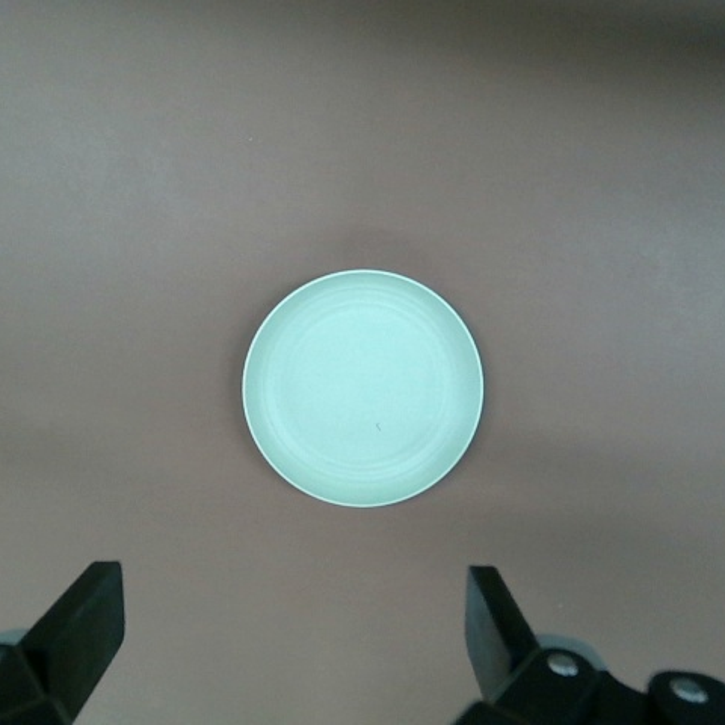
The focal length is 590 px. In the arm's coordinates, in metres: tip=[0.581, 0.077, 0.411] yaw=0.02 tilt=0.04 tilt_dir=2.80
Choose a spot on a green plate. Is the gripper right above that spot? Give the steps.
Green plate: pixel (363, 387)
Where the gripper would land: (338, 383)
Offset right in the image ~ 0.024 m
Offset up in the image ~ -0.004 m
Image right, in the arm's axes = (cos(yaw), sin(yaw)) = (cos(0.02), sin(0.02)) = (1.000, 0.020)
Image up, in the arm's axes = (-sin(yaw), cos(yaw)) = (-0.020, 1.000)
Move = offset right * image right + offset up * image up = 0.024 * (1.000, 0.020) + (-0.004) * (-0.020, 1.000) = (0.024, -0.004) m
Target = tip + move = (0.581, 0.077) + (0.024, -0.004) = (0.605, 0.073) m
Distance to move = sqrt(0.024**2 + (-0.004)**2) = 0.024 m
Lined up (within 0.02 m)? 0.024 >= 0.02, so no
